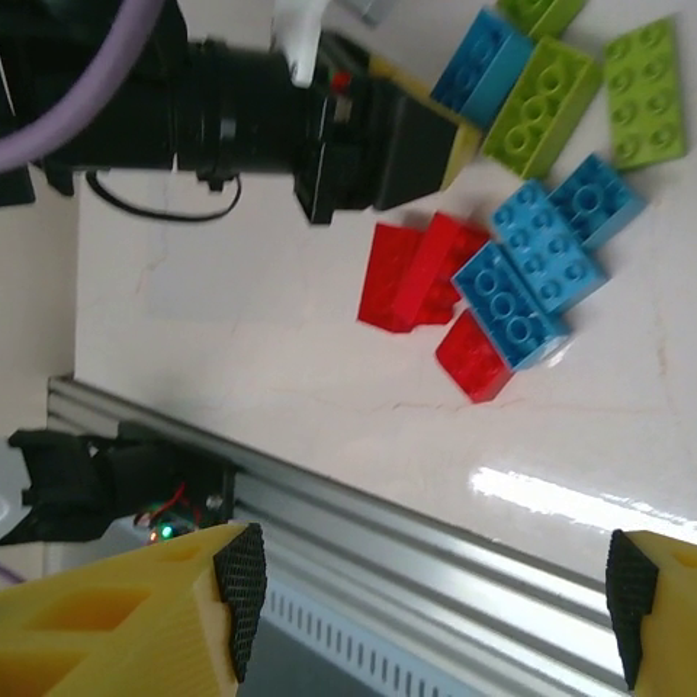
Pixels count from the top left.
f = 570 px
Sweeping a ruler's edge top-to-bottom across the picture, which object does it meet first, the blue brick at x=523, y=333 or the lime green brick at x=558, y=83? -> the lime green brick
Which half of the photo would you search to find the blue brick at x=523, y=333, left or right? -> right
